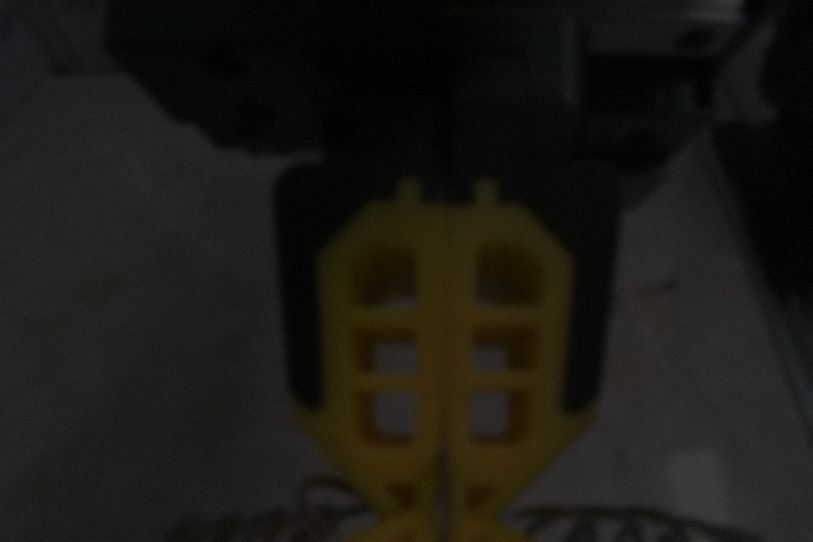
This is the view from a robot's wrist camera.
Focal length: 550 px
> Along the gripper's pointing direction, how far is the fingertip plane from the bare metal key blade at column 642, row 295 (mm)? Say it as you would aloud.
Two hundred ninety-one millimetres.
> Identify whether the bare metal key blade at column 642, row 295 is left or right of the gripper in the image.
Right.
